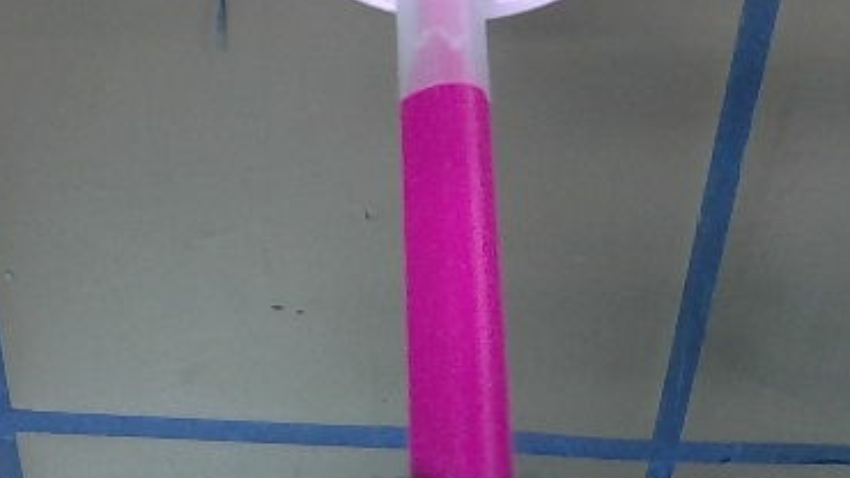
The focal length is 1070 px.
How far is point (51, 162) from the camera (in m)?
0.33
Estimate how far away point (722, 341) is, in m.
0.36
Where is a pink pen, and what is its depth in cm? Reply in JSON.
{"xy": [456, 299], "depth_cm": 15.7}
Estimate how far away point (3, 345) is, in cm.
36.9
